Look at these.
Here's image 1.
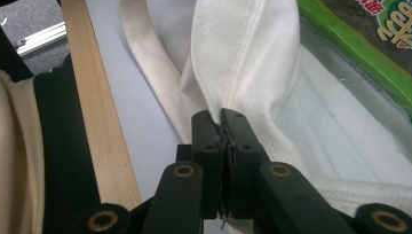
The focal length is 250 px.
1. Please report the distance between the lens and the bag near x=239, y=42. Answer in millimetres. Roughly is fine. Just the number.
117
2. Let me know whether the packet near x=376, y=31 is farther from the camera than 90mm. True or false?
true
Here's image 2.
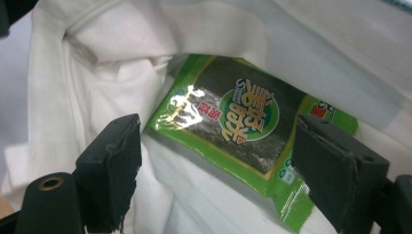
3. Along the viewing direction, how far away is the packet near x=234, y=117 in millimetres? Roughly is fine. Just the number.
209
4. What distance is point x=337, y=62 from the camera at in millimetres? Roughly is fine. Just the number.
157
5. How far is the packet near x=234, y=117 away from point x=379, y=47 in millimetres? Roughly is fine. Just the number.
116
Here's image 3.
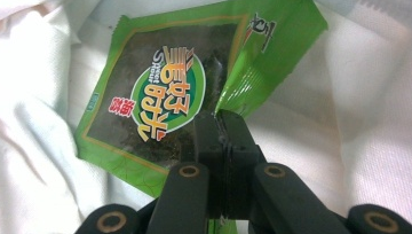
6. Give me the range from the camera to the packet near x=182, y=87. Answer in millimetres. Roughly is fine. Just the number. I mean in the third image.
118
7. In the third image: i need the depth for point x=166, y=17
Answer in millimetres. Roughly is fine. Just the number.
153
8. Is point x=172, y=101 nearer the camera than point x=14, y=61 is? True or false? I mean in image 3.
true
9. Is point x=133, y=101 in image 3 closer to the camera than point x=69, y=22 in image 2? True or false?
true
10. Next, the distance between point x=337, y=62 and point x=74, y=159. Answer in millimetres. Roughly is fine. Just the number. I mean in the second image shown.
172
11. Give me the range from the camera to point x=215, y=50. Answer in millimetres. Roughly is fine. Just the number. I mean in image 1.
114
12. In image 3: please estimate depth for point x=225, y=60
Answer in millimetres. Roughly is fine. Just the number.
106
